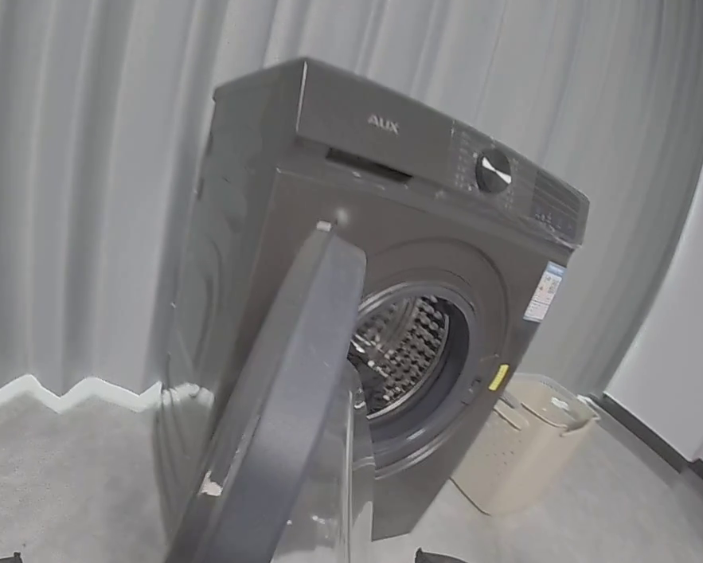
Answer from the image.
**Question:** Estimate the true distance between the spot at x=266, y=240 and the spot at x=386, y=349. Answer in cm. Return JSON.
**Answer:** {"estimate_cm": 51.1}

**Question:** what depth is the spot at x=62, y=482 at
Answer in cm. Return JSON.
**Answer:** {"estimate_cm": 65.5}

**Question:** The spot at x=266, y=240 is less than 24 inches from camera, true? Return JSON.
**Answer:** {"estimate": true}

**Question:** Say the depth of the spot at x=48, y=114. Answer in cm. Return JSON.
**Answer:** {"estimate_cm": 69.4}

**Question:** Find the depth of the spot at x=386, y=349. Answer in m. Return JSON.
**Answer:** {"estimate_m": 0.904}

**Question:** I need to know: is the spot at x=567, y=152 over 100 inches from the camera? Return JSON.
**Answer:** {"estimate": false}

